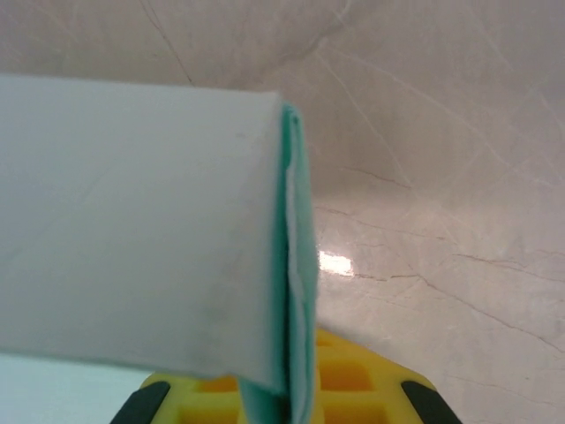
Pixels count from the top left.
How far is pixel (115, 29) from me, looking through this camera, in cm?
10.8 cm.
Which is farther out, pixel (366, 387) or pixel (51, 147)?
Pixel (51, 147).
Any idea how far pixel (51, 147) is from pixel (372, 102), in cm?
11.0 cm.
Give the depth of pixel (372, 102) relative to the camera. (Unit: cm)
10.8 cm.
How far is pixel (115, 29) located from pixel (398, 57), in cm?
8.8 cm.
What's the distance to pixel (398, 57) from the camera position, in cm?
10.2 cm.
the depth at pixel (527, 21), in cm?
9.5 cm.
